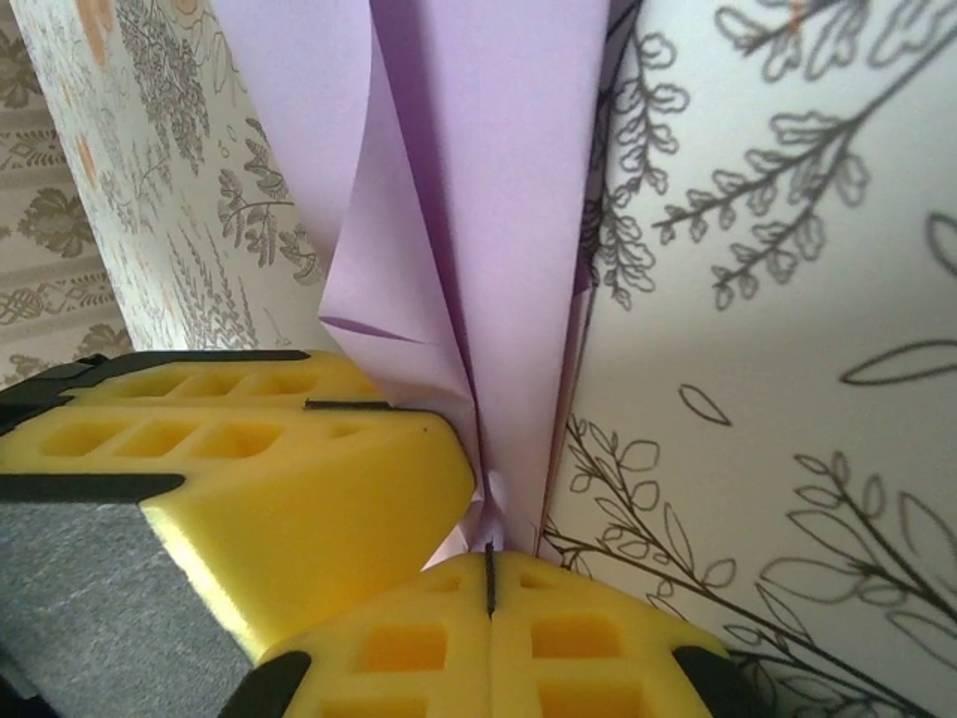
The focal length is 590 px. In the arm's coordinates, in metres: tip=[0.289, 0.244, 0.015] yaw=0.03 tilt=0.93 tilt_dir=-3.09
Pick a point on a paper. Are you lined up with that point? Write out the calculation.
Paper: pixel (446, 208)
Spot straight below the gripper: (512, 567)
Offset right in the picture ≈ -0.003 m
Offset up in the picture ≈ 0.059 m
Picture right, in the arm's axes = (cos(yaw), sin(yaw)) = (cos(0.03), sin(0.03)) = (1.000, 0.030)
Picture up, in the arm's axes = (-sin(yaw), cos(yaw)) = (-0.030, 1.000)
Move = offset right × picture right + offset up × picture up = -0.003 × (1.000, 0.030) + 0.059 × (-0.030, 1.000) = (-0.005, 0.059) m
Target = tip + move = (0.289, 0.244) + (-0.005, 0.059) = (0.284, 0.303) m
Distance to move = √((-0.005)² + 0.059²) = 0.059 m
Lined up (within 0.02 m)? 0.059 ≥ 0.02, so no
